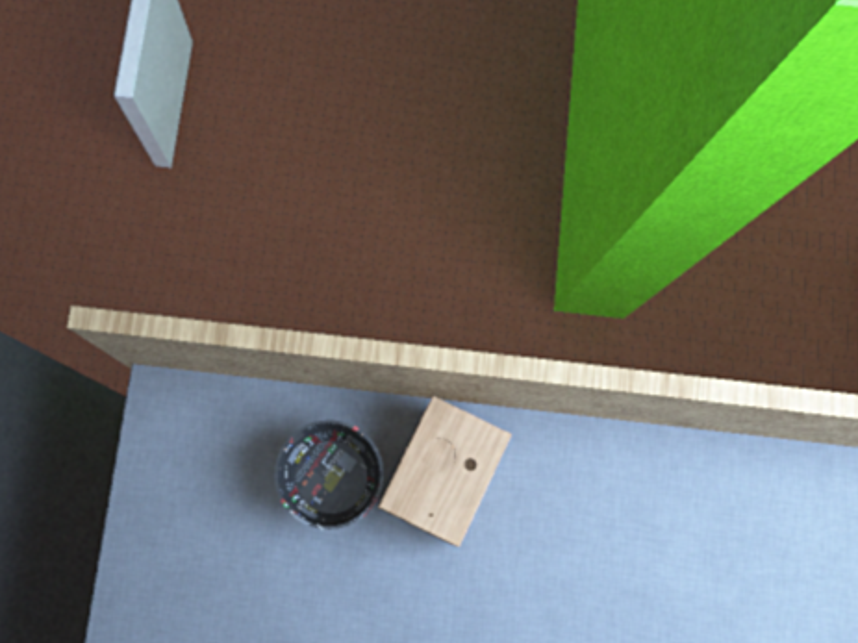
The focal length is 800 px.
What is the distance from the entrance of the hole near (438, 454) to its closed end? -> Approximately 0.4 cm
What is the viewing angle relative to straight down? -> Approximately 15°
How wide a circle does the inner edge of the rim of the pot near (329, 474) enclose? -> Approximately 10.3 cm
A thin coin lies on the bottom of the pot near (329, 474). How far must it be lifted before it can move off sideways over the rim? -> Approximately 5.6 cm
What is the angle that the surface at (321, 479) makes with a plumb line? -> Approximately 90°
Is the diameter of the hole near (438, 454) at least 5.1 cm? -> No
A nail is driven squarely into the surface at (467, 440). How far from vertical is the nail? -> Approximately 0°
